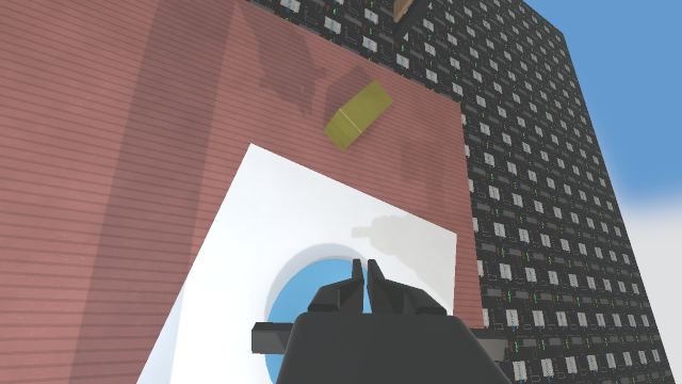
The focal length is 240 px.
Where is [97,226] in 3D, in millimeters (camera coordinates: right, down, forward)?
(-258, 37, 258)

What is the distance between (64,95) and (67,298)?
22.2 centimetres

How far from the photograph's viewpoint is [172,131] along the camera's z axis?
314 mm

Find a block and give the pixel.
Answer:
(357, 114)

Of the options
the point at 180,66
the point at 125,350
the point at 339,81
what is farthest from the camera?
the point at 339,81

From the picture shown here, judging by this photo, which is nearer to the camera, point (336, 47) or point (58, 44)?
point (58, 44)

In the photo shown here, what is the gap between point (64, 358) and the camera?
223 millimetres

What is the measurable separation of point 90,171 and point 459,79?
9.325ft

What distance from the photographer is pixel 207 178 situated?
31.6 centimetres

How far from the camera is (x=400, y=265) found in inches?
15.96

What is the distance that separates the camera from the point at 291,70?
42.1 centimetres

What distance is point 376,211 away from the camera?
1.361 ft

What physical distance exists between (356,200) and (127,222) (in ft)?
0.969

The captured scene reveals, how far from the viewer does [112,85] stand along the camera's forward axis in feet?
0.982

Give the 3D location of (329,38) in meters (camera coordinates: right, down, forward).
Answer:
(-0.083, -1.139, 1.813)

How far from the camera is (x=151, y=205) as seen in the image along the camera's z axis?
0.928ft

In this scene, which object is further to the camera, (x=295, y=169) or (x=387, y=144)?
(x=387, y=144)

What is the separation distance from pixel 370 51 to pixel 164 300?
2.158 m
